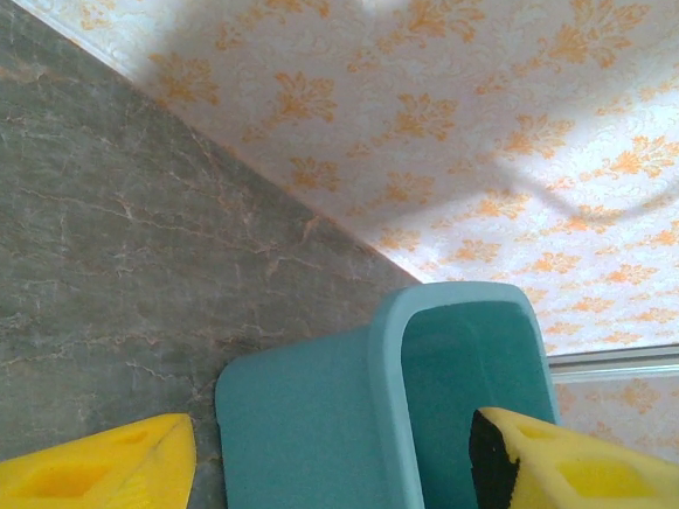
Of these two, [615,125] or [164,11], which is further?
[615,125]

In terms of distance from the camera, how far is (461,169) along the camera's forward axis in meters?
0.422

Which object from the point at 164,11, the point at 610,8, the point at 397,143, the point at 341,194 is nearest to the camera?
the point at 610,8

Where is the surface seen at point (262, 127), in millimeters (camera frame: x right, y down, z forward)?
(-66, -109, 395)

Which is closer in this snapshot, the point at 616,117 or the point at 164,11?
the point at 164,11

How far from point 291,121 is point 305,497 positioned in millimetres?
283

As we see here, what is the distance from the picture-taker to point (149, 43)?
0.328 meters

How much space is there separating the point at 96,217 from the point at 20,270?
60mm

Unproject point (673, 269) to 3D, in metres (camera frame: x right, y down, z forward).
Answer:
(0.384, 0.017, 0.534)

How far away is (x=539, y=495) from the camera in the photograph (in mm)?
63

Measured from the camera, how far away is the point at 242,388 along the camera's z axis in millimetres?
313

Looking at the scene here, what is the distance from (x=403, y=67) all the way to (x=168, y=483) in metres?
0.315

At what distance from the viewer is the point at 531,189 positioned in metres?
0.436

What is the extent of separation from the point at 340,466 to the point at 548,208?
0.340m

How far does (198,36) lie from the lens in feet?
1.053

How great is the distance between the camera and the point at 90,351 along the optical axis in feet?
0.941

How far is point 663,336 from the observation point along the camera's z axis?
71.0cm

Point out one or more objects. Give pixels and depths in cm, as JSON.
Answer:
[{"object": "bin", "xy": [310, 450], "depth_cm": 25.9}]
